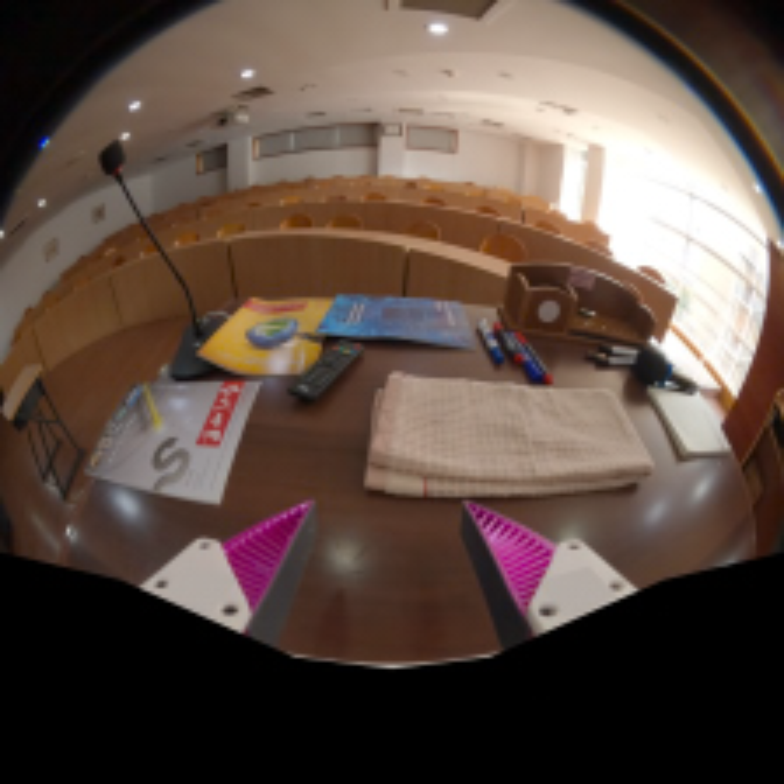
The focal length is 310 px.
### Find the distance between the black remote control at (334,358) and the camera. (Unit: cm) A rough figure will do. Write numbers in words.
forty-five centimetres

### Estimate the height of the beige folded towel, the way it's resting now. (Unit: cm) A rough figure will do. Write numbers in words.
three centimetres

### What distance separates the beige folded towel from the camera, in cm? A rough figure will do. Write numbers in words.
thirty-four centimetres

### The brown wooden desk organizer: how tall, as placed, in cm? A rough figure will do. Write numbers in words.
thirteen centimetres

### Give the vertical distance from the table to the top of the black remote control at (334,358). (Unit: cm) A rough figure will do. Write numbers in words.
two centimetres

